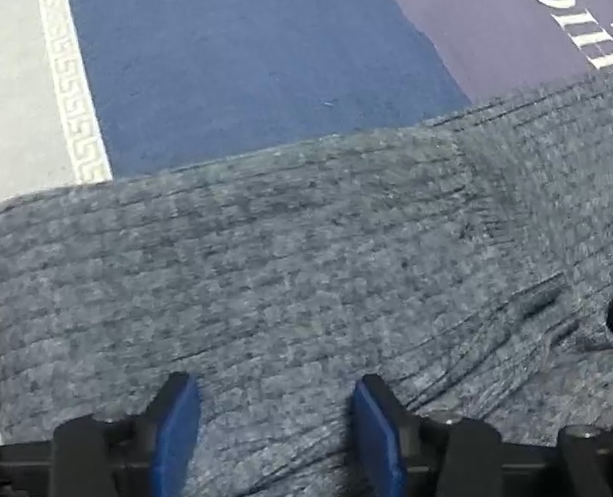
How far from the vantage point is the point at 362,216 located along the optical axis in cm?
17.5

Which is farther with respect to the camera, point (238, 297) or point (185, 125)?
point (185, 125)

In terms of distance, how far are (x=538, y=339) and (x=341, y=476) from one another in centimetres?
7.4

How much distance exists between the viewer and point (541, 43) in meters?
0.28

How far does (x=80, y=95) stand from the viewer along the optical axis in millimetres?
215

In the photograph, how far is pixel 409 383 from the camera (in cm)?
15.5

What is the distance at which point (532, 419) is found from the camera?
0.517 feet

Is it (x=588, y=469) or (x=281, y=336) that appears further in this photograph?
(x=281, y=336)

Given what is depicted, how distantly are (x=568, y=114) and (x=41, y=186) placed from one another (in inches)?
7.92

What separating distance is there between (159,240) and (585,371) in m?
0.13

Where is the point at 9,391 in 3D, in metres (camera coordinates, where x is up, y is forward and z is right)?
(-0.035, 0.138, -0.072)

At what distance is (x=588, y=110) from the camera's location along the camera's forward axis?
237mm

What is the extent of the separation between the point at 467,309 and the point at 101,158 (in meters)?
0.13

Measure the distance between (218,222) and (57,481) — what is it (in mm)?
96

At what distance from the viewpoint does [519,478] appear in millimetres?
92

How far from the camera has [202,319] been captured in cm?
15.4

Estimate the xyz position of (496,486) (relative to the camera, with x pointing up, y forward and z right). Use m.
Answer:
(-0.033, 0.080, 0.027)

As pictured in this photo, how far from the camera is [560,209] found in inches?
8.11

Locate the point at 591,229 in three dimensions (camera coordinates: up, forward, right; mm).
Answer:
(6, 204, 100)

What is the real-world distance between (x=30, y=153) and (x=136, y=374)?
0.326 ft

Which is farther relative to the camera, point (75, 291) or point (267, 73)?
point (267, 73)

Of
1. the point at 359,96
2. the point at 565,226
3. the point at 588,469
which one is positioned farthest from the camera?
the point at 359,96

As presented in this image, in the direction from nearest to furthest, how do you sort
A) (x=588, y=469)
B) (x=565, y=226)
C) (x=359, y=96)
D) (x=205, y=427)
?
(x=588, y=469) < (x=205, y=427) < (x=565, y=226) < (x=359, y=96)
